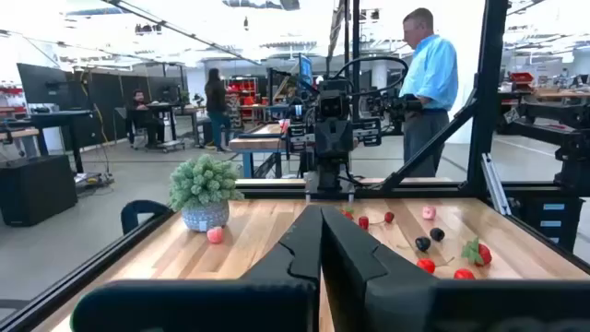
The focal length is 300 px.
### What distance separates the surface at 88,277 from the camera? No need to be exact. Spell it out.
Forty-five centimetres

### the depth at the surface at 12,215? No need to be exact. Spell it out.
Two hundred eighty-seven centimetres

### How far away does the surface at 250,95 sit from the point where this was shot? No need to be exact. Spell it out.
Five hundred fourteen centimetres

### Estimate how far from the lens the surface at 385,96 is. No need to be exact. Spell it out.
Sixty-five centimetres

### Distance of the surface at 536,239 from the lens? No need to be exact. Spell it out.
Fifty-four centimetres

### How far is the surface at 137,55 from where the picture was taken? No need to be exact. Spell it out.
Five hundred twenty-one centimetres

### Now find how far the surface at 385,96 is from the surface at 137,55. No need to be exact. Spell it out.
Five hundred seventy-seven centimetres

